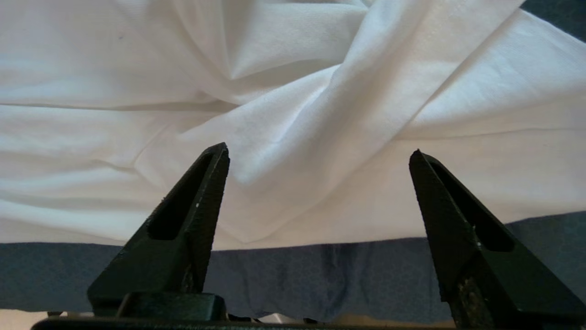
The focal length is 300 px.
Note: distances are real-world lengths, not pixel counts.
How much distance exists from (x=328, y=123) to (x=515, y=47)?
9.5cm

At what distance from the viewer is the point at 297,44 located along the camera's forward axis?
0.150 metres

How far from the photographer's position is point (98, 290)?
0.060 metres

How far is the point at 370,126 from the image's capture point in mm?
145

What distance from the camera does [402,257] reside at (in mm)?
192

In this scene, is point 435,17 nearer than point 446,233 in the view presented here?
No

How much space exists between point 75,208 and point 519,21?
0.273 metres

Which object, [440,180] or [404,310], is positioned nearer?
[440,180]

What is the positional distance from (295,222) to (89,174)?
13.2 centimetres

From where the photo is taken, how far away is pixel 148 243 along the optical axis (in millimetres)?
72

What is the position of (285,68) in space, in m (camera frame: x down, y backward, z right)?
(-0.052, -0.157, -0.004)

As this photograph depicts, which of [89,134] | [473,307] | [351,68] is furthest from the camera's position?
[89,134]

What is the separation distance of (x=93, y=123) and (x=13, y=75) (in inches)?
2.09

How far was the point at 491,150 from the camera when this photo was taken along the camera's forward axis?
0.554 ft

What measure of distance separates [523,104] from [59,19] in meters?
0.257

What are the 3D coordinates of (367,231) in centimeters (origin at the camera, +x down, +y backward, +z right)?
(4.1, -18.3, 4.6)

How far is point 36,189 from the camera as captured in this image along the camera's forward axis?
0.593 ft

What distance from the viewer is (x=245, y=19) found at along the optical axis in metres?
0.146

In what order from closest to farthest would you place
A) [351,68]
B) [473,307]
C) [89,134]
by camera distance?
[473,307] → [351,68] → [89,134]

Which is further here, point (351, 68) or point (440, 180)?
point (351, 68)

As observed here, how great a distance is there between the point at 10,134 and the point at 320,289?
0.734ft

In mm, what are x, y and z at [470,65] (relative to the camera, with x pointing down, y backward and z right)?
(-49, -139, 85)

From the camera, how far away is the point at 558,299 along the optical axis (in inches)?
2.46
